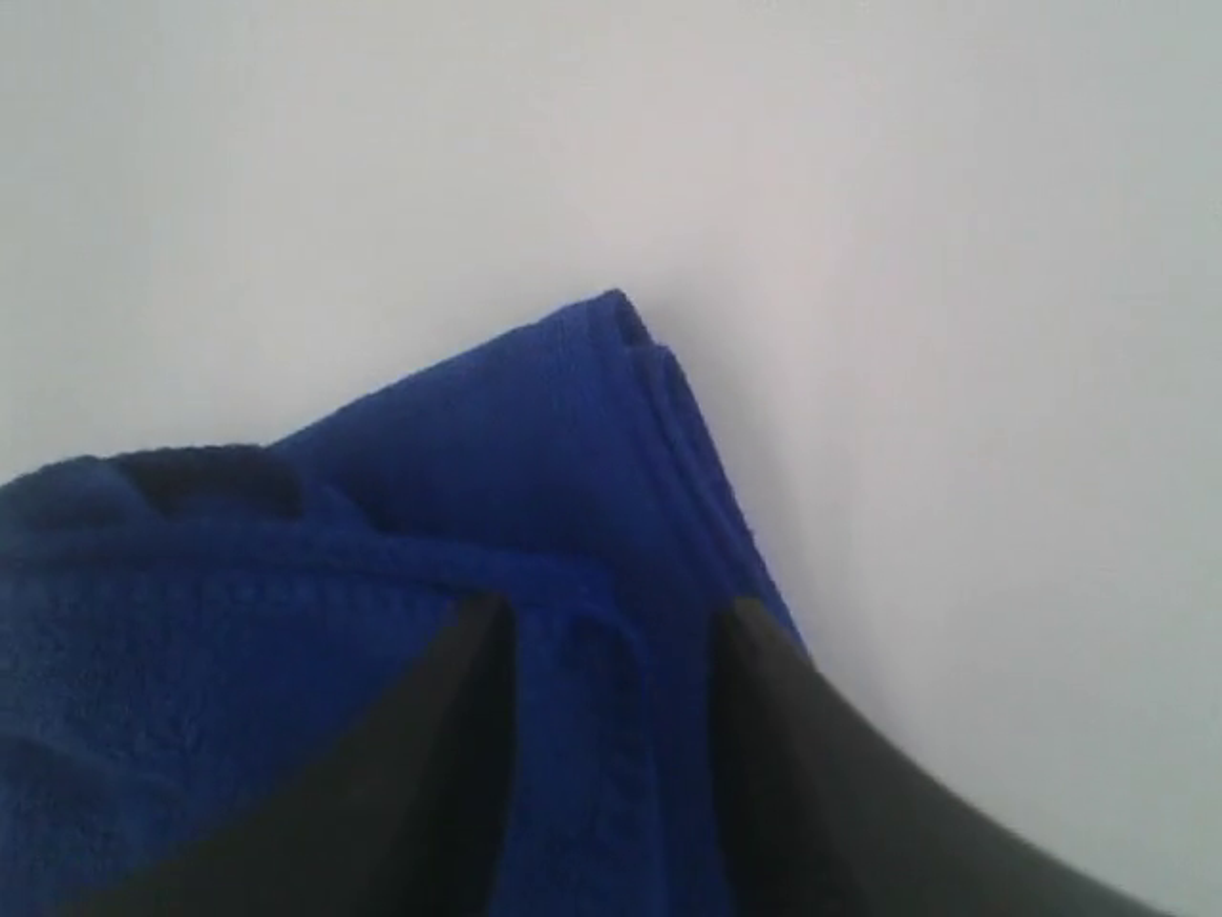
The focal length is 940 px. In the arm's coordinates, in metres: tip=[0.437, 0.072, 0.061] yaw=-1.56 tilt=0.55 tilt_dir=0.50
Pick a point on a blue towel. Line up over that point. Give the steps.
Blue towel: pixel (210, 606)
Spot straight below the gripper: (643, 648)
Gap right in the picture ≈ -0.065 m
Gap up in the picture ≈ 0.005 m
Picture right, in the arm's axes = (cos(yaw), sin(yaw)) = (cos(-1.56), sin(-1.56)) = (0.011, -1.000)
Picture up, in the arm's axes = (-sin(yaw), cos(yaw)) = (1.000, 0.011)
Move = gap right × picture right + gap up × picture up = -0.065 × (0.011, -1.000) + 0.005 × (1.000, 0.011) = (0.004, 0.065) m
Goal = tip + move = (0.437, 0.072) + (0.004, 0.065) = (0.441, 0.137) m
Length of the move = √(0.004² + 0.065²) = 0.065 m
Lined up already (within 0.02 m)? 0.065 ≥ 0.02, so no
